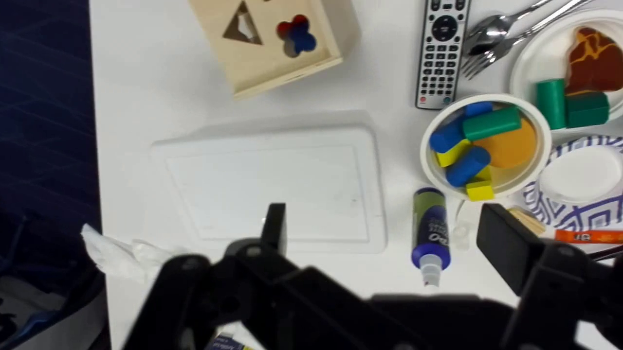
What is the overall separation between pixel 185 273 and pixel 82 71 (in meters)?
1.86

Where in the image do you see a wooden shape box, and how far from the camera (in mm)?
(273, 43), 385 mm

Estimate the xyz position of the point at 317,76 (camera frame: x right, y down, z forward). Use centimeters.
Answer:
(0.4, -14.8, 52.7)

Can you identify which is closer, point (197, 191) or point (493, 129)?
point (493, 129)

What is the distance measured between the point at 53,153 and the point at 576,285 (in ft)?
7.63

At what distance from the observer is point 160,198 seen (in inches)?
29.29

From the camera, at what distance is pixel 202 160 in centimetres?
51.1

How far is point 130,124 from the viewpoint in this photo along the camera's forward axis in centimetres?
66.1

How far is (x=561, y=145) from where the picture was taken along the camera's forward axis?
0.47 metres

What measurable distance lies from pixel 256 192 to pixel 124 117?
32.5 centimetres

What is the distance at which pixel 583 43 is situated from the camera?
1.365ft

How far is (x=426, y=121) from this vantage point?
52.2cm

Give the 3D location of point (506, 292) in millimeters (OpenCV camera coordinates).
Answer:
(341, 207, 635)

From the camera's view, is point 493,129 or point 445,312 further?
point 493,129

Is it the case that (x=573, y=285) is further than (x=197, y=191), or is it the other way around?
(x=197, y=191)

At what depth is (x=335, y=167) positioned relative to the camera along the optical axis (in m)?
0.46

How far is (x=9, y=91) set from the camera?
175.6 centimetres

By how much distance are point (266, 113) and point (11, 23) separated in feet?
5.49
